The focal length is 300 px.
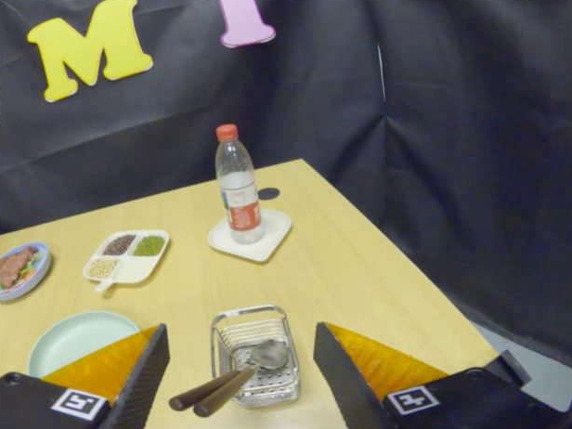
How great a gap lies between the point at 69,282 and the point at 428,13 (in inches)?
46.88

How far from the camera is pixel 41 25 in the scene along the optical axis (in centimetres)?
47.7

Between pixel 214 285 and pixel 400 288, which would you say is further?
pixel 214 285

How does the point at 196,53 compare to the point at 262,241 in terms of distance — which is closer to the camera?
the point at 262,241

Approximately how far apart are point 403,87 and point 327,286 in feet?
2.575

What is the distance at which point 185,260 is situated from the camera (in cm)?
51.5

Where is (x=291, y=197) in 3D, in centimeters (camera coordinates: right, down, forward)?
(1.2, -4.4, 68.1)

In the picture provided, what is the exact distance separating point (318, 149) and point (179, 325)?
81.8 centimetres

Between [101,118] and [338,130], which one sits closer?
[101,118]

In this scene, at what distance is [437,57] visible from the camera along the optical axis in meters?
0.664

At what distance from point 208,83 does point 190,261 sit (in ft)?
2.062

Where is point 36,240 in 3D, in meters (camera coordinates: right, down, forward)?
(-0.666, 0.091, 0.598)

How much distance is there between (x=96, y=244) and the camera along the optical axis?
1.913 feet

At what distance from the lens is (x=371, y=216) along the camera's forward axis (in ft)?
3.874

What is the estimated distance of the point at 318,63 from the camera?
856 mm

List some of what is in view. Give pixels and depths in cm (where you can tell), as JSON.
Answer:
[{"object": "counter", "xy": [312, 267], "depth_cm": 46.6}, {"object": "wire cutlery holder", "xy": [253, 356]}, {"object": "pale green plate", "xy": [76, 338], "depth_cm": 33.0}, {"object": "fork", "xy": [203, 391]}]

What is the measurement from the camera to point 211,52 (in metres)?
0.757

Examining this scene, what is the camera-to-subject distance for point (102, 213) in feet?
2.334
